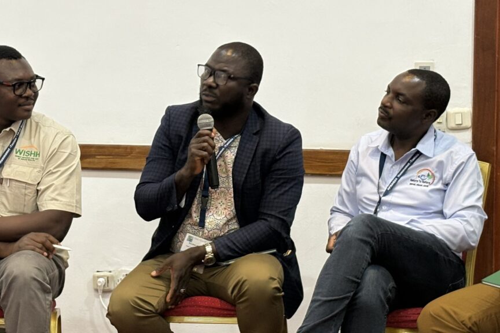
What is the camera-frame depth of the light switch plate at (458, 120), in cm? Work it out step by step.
Edges: (445, 118), (471, 118)
Physical size across the line of sight ≈ 13.0 cm
Apparent size = 471 − 445 = 26 px
Focal length ≈ 1470 px
Distance = focal length × physical size / apparent size = 1470 × 13.0 / 26 = 735.0 cm
